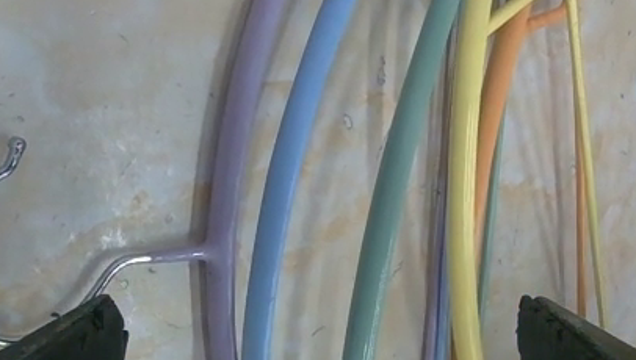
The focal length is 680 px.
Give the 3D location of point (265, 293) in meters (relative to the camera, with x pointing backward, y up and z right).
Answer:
(-0.219, -0.037, -0.017)

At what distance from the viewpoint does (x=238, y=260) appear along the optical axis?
9.05 inches

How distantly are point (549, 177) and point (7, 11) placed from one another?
0.884 feet

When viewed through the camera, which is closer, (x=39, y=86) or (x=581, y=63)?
(x=39, y=86)

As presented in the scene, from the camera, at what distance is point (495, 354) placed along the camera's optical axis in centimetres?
34.0

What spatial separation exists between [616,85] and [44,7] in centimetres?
31.7

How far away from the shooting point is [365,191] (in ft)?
0.876

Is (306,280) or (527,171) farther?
(527,171)

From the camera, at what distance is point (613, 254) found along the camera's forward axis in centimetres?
40.8

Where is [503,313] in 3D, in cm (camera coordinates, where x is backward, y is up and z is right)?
(-33.9, -6.8, 9.4)

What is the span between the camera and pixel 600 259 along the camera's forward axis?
388 mm

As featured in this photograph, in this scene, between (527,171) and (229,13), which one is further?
(527,171)

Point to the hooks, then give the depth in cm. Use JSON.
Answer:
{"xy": [357, 321], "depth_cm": 22.2}

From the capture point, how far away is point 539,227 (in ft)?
1.154

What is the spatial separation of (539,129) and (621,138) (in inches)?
3.46

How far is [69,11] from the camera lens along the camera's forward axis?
0.614 ft

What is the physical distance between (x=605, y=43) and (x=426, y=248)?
17.0cm

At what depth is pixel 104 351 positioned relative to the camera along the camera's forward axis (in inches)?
5.27
